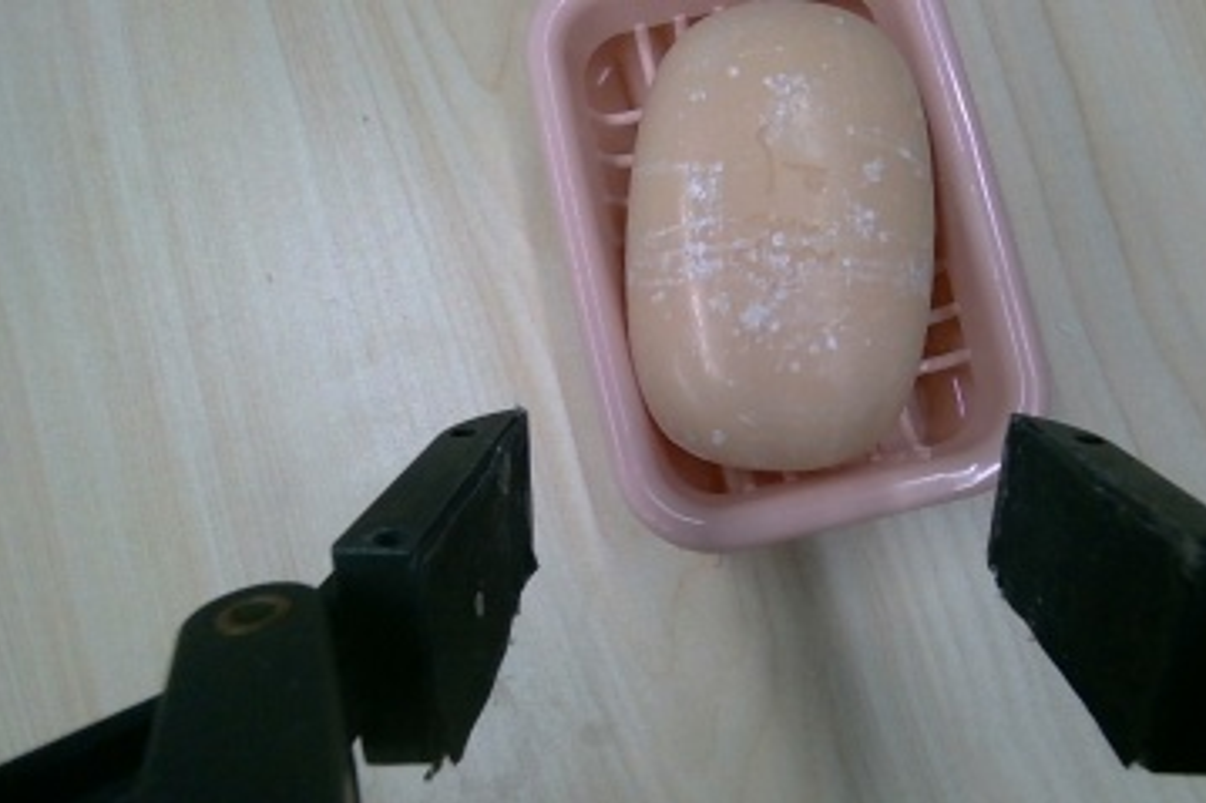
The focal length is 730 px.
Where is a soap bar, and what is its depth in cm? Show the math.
Pixel: (784, 189)
Endpoints: (629, 235), (932, 235)
Apparent size = 932 - 629 = 303 px
True size ≈ 5.6 cm
Depth = focal length * true size / apparent size = 730 * 5.6 / 303 = 13.5 cm
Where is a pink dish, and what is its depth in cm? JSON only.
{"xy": [720, 509], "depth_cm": 13.7}
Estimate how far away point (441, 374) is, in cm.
17.4
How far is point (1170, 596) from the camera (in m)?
0.064
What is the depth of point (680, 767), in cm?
16.4
